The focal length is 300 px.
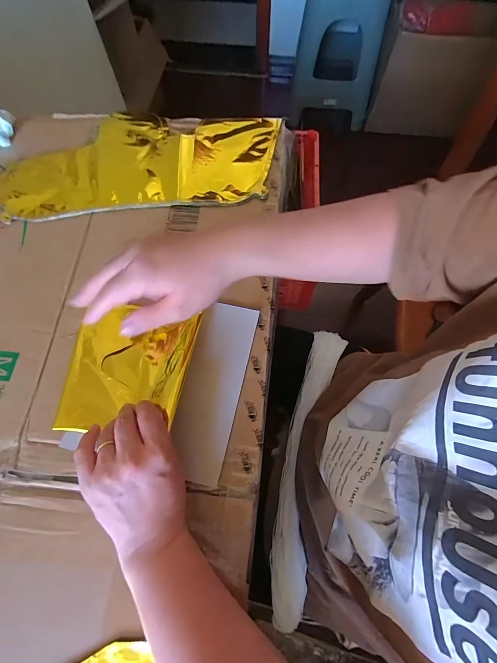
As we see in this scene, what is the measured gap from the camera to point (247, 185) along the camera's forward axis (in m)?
0.428

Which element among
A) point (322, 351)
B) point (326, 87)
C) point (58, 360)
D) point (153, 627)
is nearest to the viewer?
point (153, 627)

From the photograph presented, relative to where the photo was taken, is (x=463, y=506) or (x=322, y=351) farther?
(x=322, y=351)

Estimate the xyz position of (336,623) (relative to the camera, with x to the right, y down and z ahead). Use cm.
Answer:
(11.4, 38.2, 37.4)

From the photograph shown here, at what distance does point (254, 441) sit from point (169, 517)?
0.105 metres

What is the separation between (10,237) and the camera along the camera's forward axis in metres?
0.404

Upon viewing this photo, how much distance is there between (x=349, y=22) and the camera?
4.351ft

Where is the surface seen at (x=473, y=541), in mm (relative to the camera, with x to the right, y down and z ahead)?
(122, 115, 161)

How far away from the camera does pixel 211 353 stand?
0.321 meters

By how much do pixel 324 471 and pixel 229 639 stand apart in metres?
0.177

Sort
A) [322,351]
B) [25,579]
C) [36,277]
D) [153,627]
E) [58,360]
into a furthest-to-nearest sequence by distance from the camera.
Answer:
1. [322,351]
2. [36,277]
3. [58,360]
4. [25,579]
5. [153,627]

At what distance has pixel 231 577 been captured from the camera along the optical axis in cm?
25.6

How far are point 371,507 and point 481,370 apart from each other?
0.445 ft

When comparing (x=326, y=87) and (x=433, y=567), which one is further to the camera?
(x=326, y=87)

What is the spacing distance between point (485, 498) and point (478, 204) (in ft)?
0.696

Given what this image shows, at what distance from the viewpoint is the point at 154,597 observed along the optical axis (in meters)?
0.207

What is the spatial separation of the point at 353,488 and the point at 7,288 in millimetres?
450

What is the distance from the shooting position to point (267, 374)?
33.2cm

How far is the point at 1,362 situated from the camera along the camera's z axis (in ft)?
1.103

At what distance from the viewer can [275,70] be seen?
177.0cm

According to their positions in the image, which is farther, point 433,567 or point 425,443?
point 425,443

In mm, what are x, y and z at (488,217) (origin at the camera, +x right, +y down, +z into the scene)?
(186, -87, 245)

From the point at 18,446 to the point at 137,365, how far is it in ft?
0.471
